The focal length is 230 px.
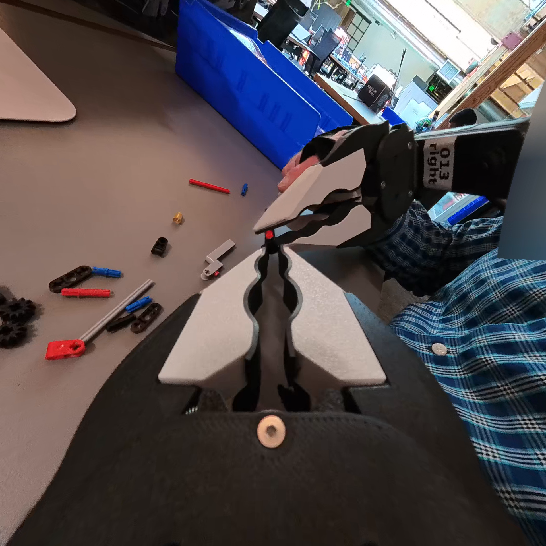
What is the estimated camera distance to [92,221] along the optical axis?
0.571ft

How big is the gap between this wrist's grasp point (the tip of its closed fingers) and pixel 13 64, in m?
0.311

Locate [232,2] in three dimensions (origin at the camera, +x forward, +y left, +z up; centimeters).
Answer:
(45.9, 8.1, 54.3)

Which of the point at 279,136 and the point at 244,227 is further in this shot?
the point at 279,136

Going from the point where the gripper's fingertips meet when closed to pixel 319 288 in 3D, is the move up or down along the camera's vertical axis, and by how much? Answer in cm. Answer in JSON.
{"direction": "down", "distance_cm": 2.2}

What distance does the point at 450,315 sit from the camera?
250 mm

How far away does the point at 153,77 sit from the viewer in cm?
35.1

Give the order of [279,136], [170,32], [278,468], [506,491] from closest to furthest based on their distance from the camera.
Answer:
[278,468], [506,491], [279,136], [170,32]

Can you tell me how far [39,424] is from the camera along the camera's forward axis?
10.6cm

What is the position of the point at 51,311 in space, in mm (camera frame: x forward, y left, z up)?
(131, 127, -22)

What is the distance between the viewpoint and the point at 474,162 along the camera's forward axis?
157 mm

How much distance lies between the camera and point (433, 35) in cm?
439.5

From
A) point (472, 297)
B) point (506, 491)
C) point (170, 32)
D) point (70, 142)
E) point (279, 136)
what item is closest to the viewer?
point (506, 491)

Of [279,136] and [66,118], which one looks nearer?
[66,118]

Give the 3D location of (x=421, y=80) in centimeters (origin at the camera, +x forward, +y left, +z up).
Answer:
(462.7, -300.7, 388.0)

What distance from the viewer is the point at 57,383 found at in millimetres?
116

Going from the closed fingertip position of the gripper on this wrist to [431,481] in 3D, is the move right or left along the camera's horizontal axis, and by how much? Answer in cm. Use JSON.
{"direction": "right", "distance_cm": 2.9}

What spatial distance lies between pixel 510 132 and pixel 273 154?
311 millimetres

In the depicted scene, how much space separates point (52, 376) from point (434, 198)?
1284 millimetres

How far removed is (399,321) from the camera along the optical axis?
25.6cm

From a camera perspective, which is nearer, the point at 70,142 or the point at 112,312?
the point at 112,312

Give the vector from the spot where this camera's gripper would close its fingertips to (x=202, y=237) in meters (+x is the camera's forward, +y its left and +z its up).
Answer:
(0.070, 0.069, 0.019)

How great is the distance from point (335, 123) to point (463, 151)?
0.397 meters

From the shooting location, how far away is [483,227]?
0.316 meters

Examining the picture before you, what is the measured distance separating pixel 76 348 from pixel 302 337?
5.11 inches

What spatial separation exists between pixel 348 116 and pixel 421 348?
472 mm

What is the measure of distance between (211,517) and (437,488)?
0.040 metres
